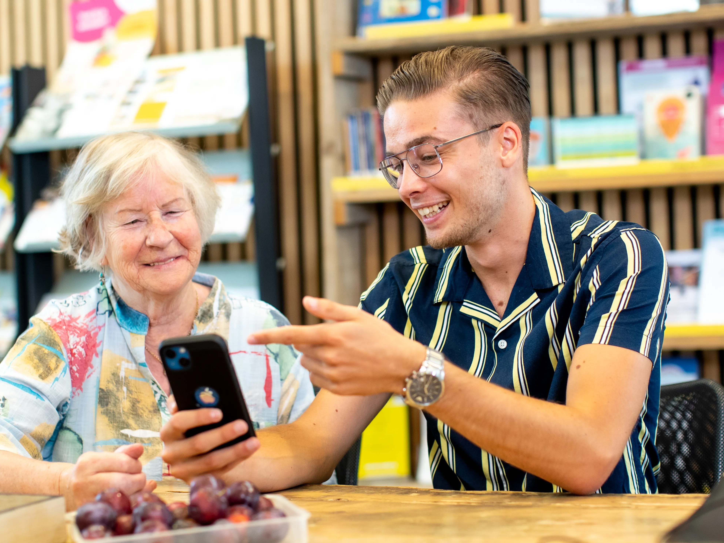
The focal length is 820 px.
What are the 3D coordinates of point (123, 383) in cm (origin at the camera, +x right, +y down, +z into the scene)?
(-53, 25, 182)

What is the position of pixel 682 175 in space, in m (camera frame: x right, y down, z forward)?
(1.11, -0.33, 2.87)

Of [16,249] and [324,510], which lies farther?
[16,249]

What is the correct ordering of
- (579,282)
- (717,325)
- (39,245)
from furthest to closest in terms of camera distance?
(39,245) → (717,325) → (579,282)

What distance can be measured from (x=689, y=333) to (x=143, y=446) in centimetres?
198

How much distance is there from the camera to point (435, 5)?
3.15 meters

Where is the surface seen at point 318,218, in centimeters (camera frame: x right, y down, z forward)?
(-19, -24, 364)

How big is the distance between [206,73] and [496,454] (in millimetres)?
2503

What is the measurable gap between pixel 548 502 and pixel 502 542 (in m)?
0.24

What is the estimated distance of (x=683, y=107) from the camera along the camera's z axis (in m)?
2.97

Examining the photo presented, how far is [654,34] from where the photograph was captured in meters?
3.15

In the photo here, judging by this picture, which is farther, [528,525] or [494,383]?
[494,383]

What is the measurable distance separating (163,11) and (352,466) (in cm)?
274

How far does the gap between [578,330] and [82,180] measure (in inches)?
45.7

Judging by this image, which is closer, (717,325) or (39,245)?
(717,325)

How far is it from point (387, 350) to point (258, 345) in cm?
75

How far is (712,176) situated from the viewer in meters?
2.86

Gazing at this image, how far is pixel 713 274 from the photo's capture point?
299 centimetres

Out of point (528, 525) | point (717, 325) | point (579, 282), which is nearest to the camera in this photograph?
point (528, 525)

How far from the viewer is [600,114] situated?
10.6ft

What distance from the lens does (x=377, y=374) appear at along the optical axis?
1275mm

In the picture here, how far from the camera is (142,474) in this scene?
4.54 ft

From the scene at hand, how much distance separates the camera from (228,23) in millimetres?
3731
